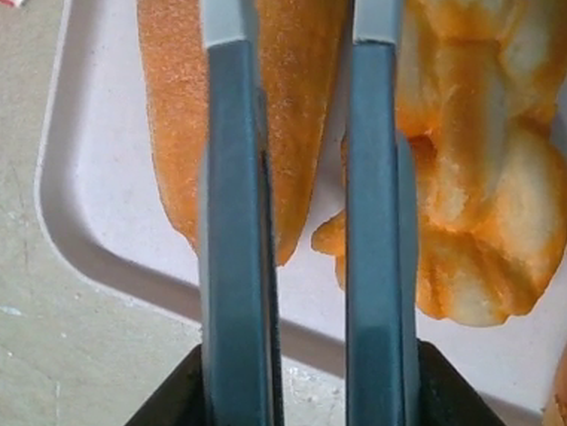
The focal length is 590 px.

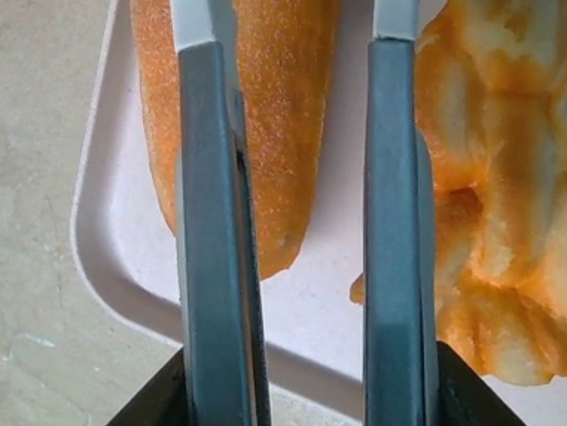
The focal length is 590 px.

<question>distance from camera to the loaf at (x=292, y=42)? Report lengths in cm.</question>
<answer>14.7 cm</answer>
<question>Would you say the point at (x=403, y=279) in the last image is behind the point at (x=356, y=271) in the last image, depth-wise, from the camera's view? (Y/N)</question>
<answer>N</answer>
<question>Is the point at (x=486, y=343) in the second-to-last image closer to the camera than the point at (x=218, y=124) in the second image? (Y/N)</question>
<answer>N</answer>
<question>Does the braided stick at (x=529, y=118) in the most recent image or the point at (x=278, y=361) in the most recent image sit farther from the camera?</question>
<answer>The point at (x=278, y=361) in the most recent image</answer>
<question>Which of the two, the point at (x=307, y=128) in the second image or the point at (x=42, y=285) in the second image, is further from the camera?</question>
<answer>The point at (x=42, y=285) in the second image</answer>
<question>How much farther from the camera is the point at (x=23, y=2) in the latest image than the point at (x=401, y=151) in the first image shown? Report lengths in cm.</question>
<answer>14.1 cm</answer>
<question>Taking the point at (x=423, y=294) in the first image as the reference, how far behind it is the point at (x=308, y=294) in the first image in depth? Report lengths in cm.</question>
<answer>3.5 cm</answer>
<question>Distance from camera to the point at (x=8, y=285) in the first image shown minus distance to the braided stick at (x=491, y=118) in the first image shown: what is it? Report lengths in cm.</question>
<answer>9.2 cm</answer>
